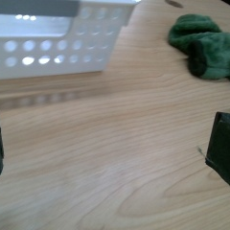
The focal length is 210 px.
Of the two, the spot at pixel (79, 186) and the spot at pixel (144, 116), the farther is the spot at pixel (144, 116).
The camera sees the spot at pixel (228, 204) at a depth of 0.17 metres.
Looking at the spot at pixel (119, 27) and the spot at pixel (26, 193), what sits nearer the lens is the spot at pixel (26, 193).
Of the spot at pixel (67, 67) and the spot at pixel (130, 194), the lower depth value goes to the spot at pixel (130, 194).
